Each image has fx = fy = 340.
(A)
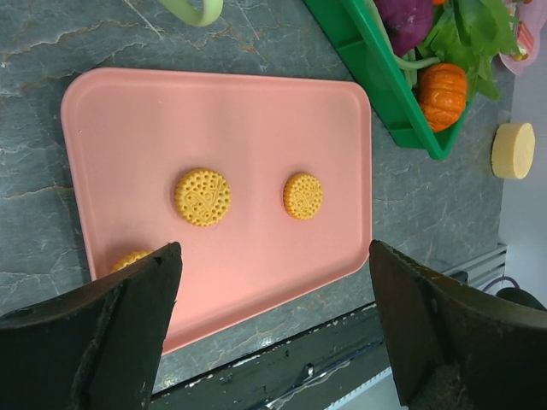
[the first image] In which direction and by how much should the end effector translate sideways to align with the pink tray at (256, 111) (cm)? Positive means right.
-1.8
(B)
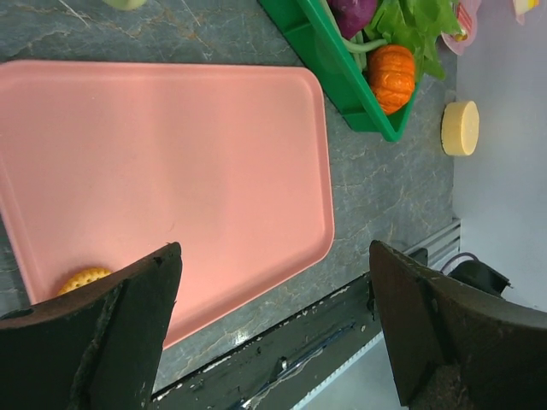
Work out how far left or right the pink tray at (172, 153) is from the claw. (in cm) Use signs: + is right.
-8.4
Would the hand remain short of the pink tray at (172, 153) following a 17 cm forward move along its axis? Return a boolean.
False
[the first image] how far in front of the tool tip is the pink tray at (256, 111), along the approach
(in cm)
18.2
